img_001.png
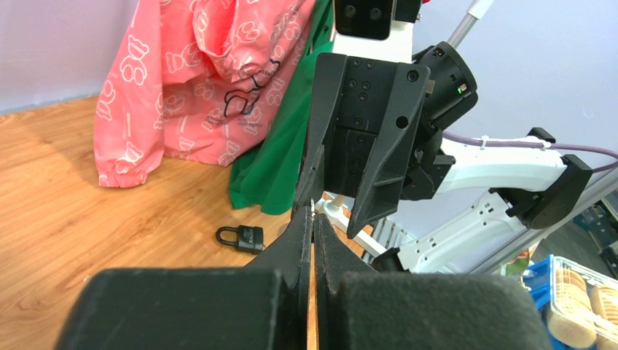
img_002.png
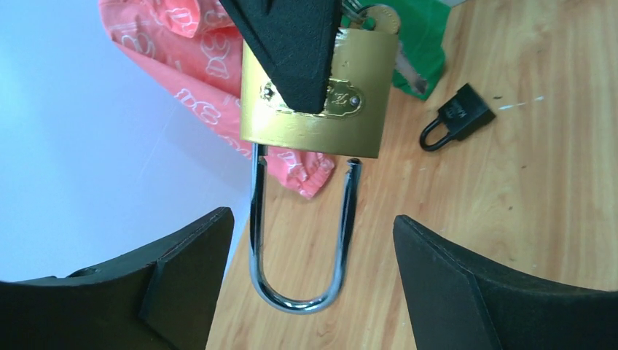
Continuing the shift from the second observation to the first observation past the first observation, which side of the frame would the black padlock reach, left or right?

Left.

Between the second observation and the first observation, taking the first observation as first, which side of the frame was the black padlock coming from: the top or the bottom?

The bottom.

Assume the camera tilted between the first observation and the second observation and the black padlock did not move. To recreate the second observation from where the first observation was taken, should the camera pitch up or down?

Down.

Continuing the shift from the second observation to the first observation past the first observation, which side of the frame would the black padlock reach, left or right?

Left.

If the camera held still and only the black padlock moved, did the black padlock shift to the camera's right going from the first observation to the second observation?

Yes.

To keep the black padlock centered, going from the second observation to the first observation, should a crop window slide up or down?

Down.

